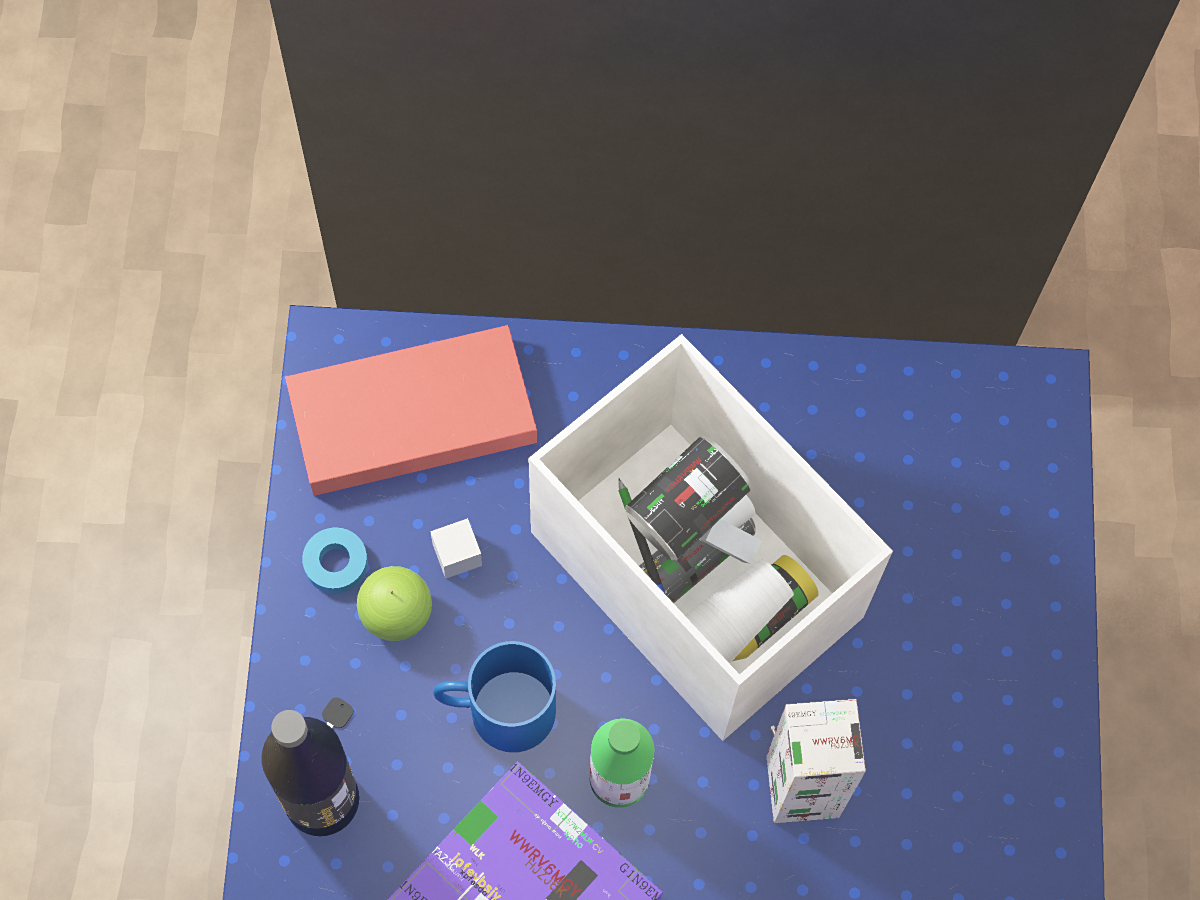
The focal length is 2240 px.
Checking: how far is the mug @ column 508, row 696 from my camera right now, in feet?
7.5 feet
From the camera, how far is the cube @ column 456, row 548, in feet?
7.6 feet
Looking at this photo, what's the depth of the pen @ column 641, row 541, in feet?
7.5 feet
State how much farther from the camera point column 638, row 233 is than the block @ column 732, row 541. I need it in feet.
1.5 feet
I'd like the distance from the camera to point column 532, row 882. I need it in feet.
7.1 feet
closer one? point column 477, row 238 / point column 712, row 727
point column 712, row 727
